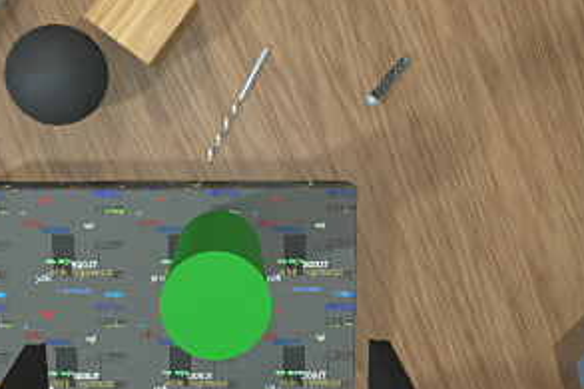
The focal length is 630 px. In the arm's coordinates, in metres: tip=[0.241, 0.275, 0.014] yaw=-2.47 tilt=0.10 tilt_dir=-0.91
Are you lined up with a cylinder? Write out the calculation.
Cylinder: at (216, 288)
Going straight down, the gripper lands at: (214, 285)
Error right in the picture ≈ 0.001 m
Error up in the picture ≈ -0.001 m
Picture right, in the arm's axes = (cos(yaw), sin(yaw)) = (cos(-2.47), sin(-2.47)) = (-0.783, -0.622)
Picture up, in the arm's axes = (-sin(yaw), cos(yaw)) = (0.622, -0.783)
Move = error right × picture right + error up × picture up = 0.001 × (-0.783, -0.622) + (-0.001) × (0.622, -0.783) = (-0.001, 0.000) m
New position = tip + move = (0.241, 0.275) + (-0.001, 0.000) = (0.240, 0.275) m
Length of the move = √((-0.001)² + 0.000²) = 0.001 m
Lined up (within 0.02 m)? 0.001 < 0.02, so yes
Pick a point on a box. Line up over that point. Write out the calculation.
Box: at (112, 274)
Going straight down, the gripper lands at: (214, 285)
Error right in the picture ≈ -0.046 m
Error up in the picture ≈ -0.016 m
Picture right, in the arm's axes = (cos(yaw), sin(yaw)) = (cos(-2.47), sin(-2.47)) = (-0.783, -0.622)
Picture up, in the arm's axes = (-sin(yaw), cos(yaw)) = (0.622, -0.783)
Move = error right × picture right + error up × picture up = -0.046 × (-0.783, -0.622) + (-0.016) × (0.622, -0.783) = (0.026, 0.041) m
New position = tip + move = (0.241, 0.275) + (0.026, 0.041) = (0.267, 0.316) m
Length of the move = √(0.026² + 0.041²) = 0.049 m
Lined up before moving (within 0.02 m)? 0.049 ≥ 0.02, so no
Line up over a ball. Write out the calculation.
Ball: at (56, 74)
Going straight down, the gripper lands at: (214, 285)
Error right in the picture ≈ -0.062 m
Error up in the picture ≈ 0.070 m
Picture right, in the arm's axes = (cos(yaw), sin(yaw)) = (cos(-2.47), sin(-2.47)) = (-0.783, -0.622)
Picture up, in the arm's axes = (-sin(yaw), cos(yaw)) = (0.622, -0.783)
Move = error right × picture right + error up × picture up = -0.062 × (-0.783, -0.622) + 0.070 × (0.622, -0.783) = (0.092, -0.016) m
New position = tip + move = (0.241, 0.275) + (0.092, -0.016) = (0.333, 0.259) m
Length of the move = √(0.092² + (-0.016)²) = 0.093 m
Lined up before moving (within 0.02 m)? 0.093 ≥ 0.02, so no
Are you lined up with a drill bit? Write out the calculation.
Drill bit: at (240, 98)
Going straight down, the gripper lands at: (214, 285)
Error right in the picture ≈ 0.011 m
Error up in the picture ≈ 0.059 m
Picture right, in the arm's axes = (cos(yaw), sin(yaw)) = (cos(-2.47), sin(-2.47)) = (-0.783, -0.622)
Picture up, in the arm's axes = (-sin(yaw), cos(yaw)) = (0.622, -0.783)
Move = error right × picture right + error up × picture up = 0.011 × (-0.783, -0.622) + 0.059 × (0.622, -0.783) = (0.028, -0.053) m
New position = tip + move = (0.241, 0.275) + (0.028, -0.053) = (0.269, 0.222) m
Length of the move = √(0.028² + (-0.053)²) = 0.060 m
Lined up (within 0.02 m)? 0.060 ≥ 0.02, so no
